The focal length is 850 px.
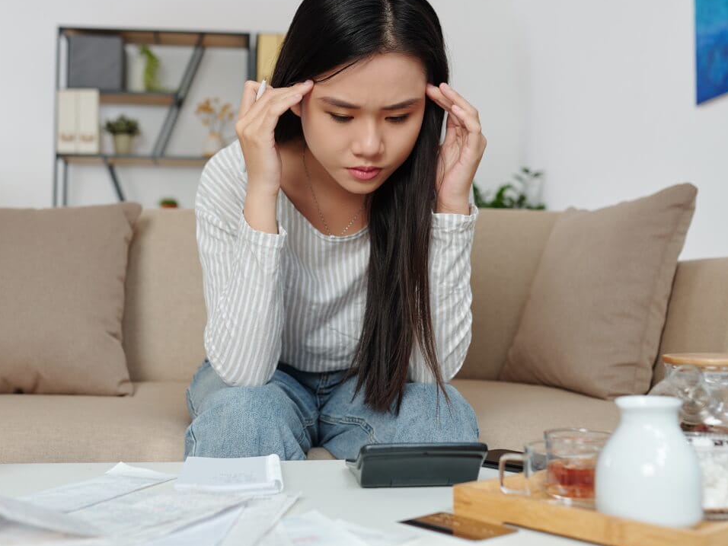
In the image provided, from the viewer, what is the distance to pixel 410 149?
1.38 metres

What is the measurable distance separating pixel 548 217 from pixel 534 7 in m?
3.11

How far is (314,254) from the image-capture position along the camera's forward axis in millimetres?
1568

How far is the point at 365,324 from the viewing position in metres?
1.50

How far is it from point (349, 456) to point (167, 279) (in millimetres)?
936

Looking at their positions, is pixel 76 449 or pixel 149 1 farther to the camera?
pixel 149 1

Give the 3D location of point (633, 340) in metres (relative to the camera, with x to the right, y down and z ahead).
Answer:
(0.58, 0.14, 1.83)

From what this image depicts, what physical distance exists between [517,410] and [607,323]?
1.03 ft

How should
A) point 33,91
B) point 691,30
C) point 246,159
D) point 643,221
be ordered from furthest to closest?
point 33,91
point 691,30
point 643,221
point 246,159

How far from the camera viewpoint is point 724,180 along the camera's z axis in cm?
308

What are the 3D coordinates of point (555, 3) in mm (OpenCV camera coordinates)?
(1059, -1492, 4726)

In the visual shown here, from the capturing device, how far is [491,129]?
536cm

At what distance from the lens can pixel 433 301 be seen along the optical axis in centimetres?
153

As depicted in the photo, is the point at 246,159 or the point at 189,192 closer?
the point at 246,159

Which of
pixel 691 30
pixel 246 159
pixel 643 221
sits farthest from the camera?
pixel 691 30

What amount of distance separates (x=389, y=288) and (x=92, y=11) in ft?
14.1

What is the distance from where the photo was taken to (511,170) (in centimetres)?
534

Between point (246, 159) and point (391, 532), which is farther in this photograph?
point (246, 159)

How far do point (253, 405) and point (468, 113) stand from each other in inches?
24.5

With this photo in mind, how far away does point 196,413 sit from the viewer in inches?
60.6

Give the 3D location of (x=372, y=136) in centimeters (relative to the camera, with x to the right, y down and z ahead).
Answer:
(1, -21, 129)

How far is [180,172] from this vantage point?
5121 millimetres

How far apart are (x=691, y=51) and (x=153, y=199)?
3.14m
